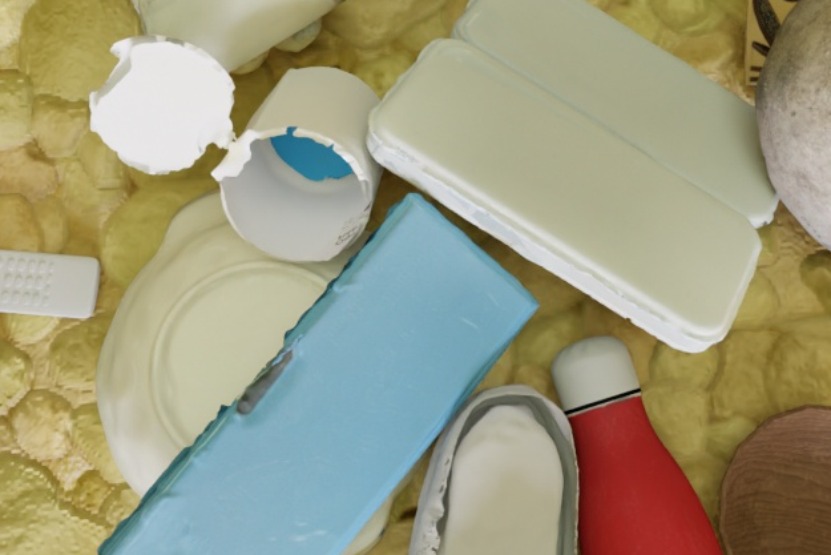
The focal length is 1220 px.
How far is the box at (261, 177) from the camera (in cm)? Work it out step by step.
Opposite edges: (91, 125), (380, 177)
Physical span ≈ 15.1 cm
Span in pixels = √((380 - 91)² + (177 - 125)²) = 294 px
Depth = focal length · physical span / span in pixels = 1220 · 15.1 / 294 = 62.7 cm
